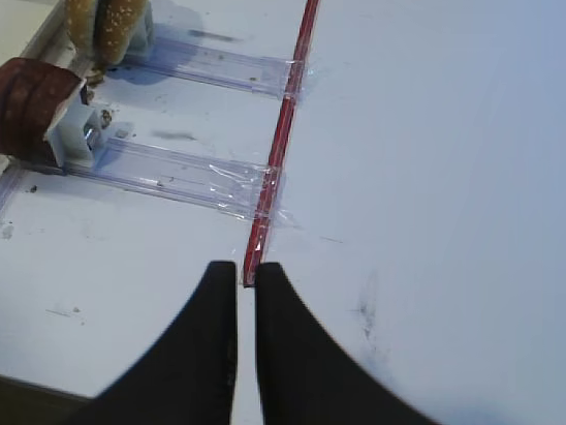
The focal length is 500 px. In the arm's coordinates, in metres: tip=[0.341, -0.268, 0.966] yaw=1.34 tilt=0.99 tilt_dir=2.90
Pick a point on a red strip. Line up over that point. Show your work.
Red strip: at (289, 104)
Spot straight below the gripper: (236, 396)
Error right in the image ≈ 0.036 m
Error up in the image ≈ 0.197 m
Image right, in the arm's axes = (cos(yaw), sin(yaw)) = (cos(1.34), sin(1.34)) = (0.229, 0.973)
Image up, in the arm's axes = (-sin(yaw), cos(yaw)) = (-0.973, 0.229)
Move = error right · image right + error up · image up = 0.036 · (0.229, 0.973) + 0.197 · (-0.973, 0.229) = (-0.183, 0.080) m
Target = tip + move = (0.341, -0.268) + (-0.183, 0.080) = (0.158, -0.188) m
Length of the move = √((-0.183)² + 0.080²) = 0.200 m
Lined up before moving (within 0.02 m)? 0.200 ≥ 0.02, so no
